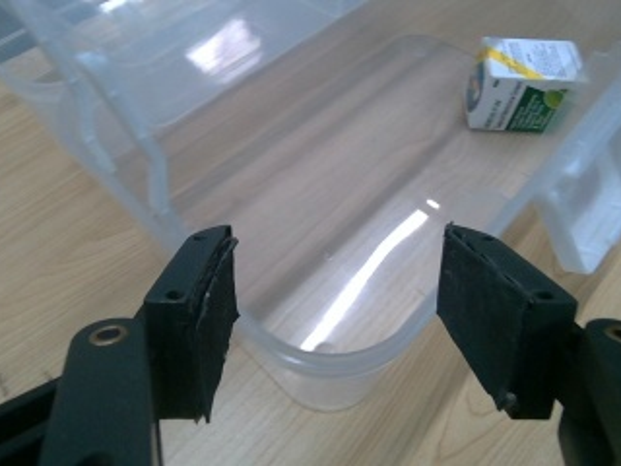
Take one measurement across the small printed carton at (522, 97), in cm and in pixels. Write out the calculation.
Real span ≈ 6.1 cm
Edge pixels: (521, 130), (525, 39)
Apparent span = √((525 − 521)² + (130 − 39)²) = 91 px
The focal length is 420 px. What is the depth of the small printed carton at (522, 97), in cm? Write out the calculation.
Depth = focal length × real span / apparent span = 420 × 6.1 / 91 = 28.2 cm
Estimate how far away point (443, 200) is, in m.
0.28
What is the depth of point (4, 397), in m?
0.22
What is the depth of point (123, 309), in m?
0.25
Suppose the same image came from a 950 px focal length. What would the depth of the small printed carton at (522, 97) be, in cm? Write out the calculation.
Depth = focal length × real span / apparent span = 950 × 6.1 / 91 = 63.7 cm
